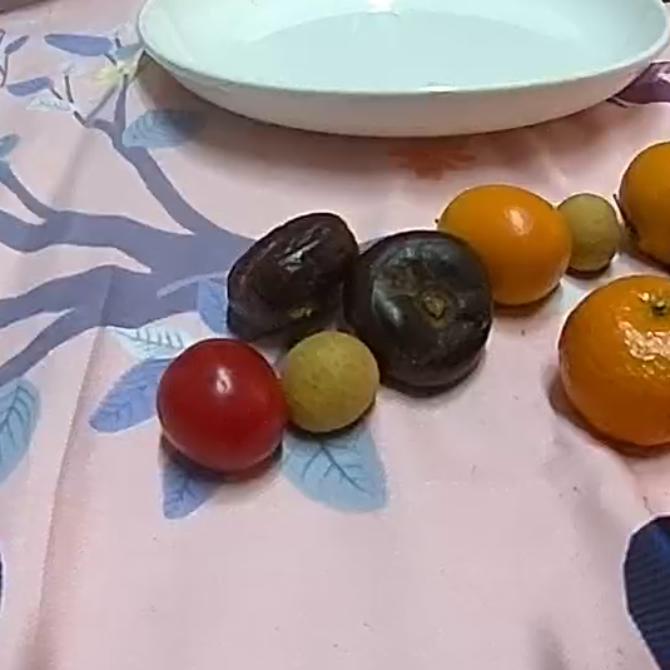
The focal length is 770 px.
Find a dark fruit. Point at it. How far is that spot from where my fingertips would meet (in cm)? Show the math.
Where the fingertips would meet: pixel (309, 503), depth: about 13.1 cm
Dark fruit: pixel (417, 291), depth: about 20.1 cm
Ahead = object depth - fingertip depth = 20.1 - 13.1 = 7.0 cm
Right of the fingertips: about 2.8 cm
Down from the fingertips: about -3.8 cm
Distance = sqrt(ahead^2 + right^2 + down^2) = sqrt(7.0^2 + 2.8^2 + (-3.8)^2) = 8.4 cm
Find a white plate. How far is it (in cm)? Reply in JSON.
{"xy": [355, 30], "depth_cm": 38.6}
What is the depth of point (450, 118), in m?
0.26
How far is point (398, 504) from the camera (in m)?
0.18
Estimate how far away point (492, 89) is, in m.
0.25
